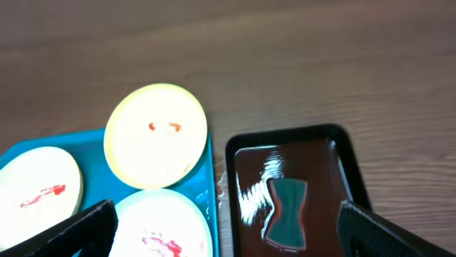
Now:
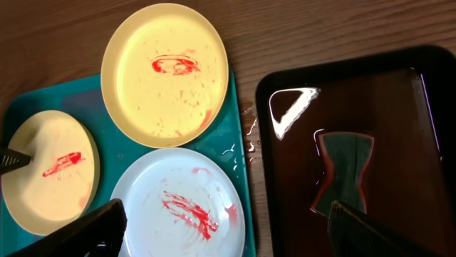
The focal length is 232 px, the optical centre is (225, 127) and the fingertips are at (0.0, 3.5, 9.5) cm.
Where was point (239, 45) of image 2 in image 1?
[215, 116]
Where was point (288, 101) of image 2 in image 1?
[248, 156]
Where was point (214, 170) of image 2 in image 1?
[190, 208]
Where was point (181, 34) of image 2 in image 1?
[174, 105]
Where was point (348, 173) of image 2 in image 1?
[290, 207]
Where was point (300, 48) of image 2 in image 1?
[257, 121]
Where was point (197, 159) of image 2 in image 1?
[176, 199]
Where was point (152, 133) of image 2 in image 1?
[139, 177]
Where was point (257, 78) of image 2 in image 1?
[227, 139]
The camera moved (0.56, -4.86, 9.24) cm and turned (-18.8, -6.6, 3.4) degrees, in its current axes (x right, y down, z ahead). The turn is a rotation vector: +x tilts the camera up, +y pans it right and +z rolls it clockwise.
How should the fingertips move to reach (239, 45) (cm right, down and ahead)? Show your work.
Match in image 1: (215, 116)
Lens distortion: small, but there's too little parallax to triangulate reliably
Estimated depth ~ 31.1 cm
Right of the camera = (x - centre x) * depth / focal length = (239 - 225) * 31.1 / 232 = 1.9 cm
Down from the camera = (y - centre y) * depth / focal length = (45 - 127) * 31.1 / 232 = -11.0 cm
Offset = (right, down, depth) - fingertips = (1.9, -11.0, 31.1) - (0.0, 3.5, 9.5) = (1.9, -14.5, 21.6) cm
Between the fingers? no
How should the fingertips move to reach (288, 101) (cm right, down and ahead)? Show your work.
Match in image 1: (248, 156)
Lens distortion: small
Corrected for the turn = (248, 156) rotated by (18.8, 6.6, -3.4) degrees = (276, 77)
Parallax in y = 77 - 101 = -24 px
Pixels from centre = 77 - 127 = -50 px
Depth = (focal length * move down - pixels from centre * move ahead) / parallax = (232 * (-4.86) - (-50) * 9.24) / (-24) = (-1127.52 - (-462)) / (-24) = -665.52 / (-24) = 27.7 cm
Right of the camera = (x - centre x) * depth / focal length = (288 - 225) * 27.7 / 232 = 7.5 cm
Down from the camera = (y - centre y) * depth / focal length = (101 - 127) * 27.7 / 232 = -3.1 cm
Offset = (right, down, depth) - fingertips = (7.5, -3.1, 27.7) - (0.0, 3.5, 9.5) = (7.5, -6.6, 18.2) cm
Between the fingers? no
